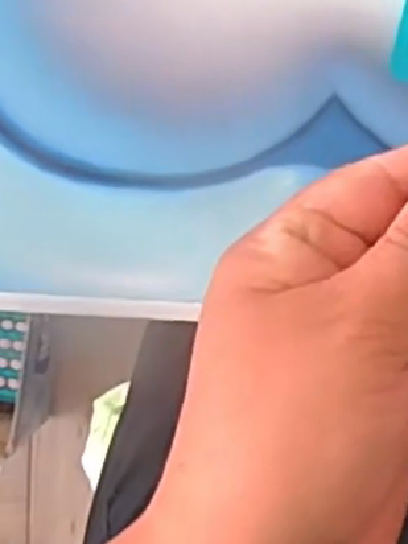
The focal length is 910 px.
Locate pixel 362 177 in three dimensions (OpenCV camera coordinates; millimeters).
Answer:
(41, -24, 232)

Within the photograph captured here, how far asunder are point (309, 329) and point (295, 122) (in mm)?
83

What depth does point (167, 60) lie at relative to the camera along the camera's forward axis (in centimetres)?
26.7

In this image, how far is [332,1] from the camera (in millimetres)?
263

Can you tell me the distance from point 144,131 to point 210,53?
3.0cm

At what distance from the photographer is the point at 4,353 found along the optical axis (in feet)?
2.533

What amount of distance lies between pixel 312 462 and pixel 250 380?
23mm

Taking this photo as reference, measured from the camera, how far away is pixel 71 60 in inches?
10.65

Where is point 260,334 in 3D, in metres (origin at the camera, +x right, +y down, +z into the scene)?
(0.013, 0.014, 0.210)

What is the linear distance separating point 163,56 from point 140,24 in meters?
0.011

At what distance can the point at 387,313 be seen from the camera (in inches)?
8.03

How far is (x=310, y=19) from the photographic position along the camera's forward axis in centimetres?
26.4

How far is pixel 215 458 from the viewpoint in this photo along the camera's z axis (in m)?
0.202

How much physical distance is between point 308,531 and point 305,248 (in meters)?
0.068

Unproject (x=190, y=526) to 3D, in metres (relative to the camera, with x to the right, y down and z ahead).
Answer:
(-0.002, 0.055, 0.200)

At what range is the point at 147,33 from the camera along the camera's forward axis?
267mm

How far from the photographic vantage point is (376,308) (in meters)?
0.204
